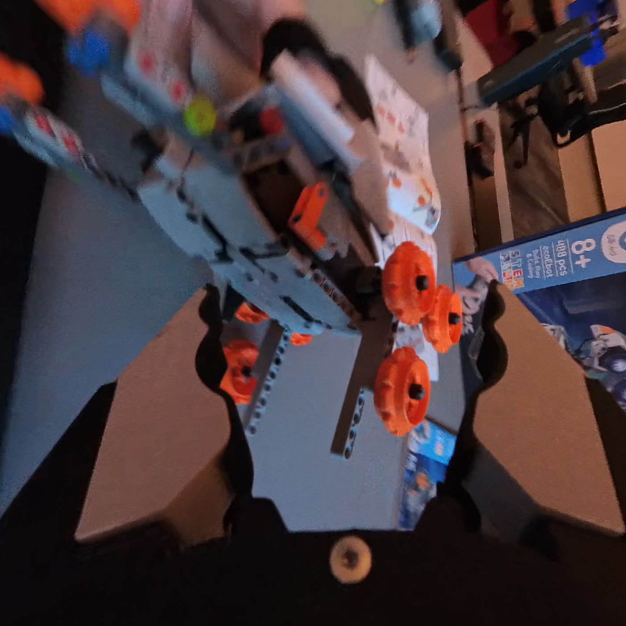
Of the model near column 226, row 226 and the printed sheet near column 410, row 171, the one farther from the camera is the printed sheet.
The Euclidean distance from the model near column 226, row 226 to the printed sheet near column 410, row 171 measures 33.4 cm.
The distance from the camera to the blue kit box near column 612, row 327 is 31.3 cm.
